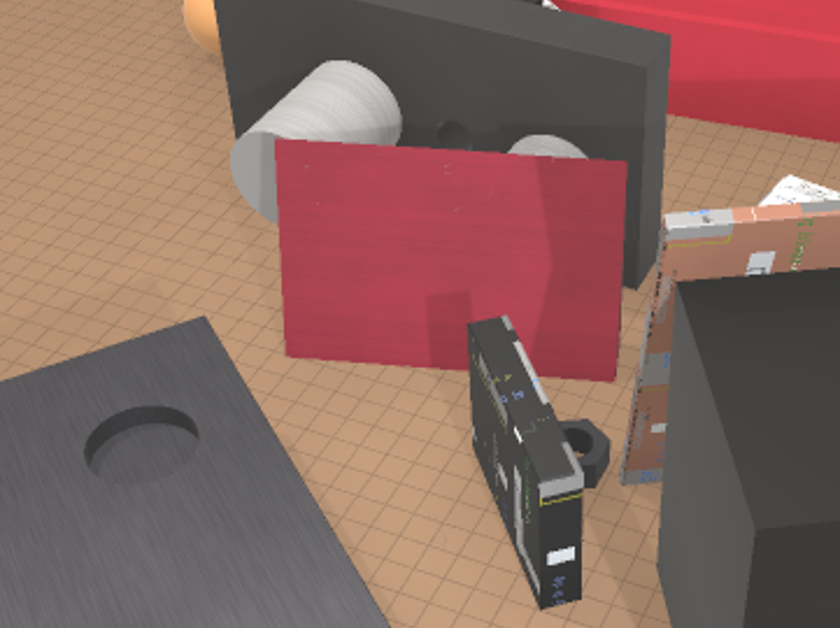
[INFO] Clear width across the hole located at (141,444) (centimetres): 4.0 cm
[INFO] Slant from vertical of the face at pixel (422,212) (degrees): 15 degrees
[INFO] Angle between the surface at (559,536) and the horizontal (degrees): 90 degrees
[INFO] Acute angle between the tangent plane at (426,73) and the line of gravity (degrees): 0 degrees
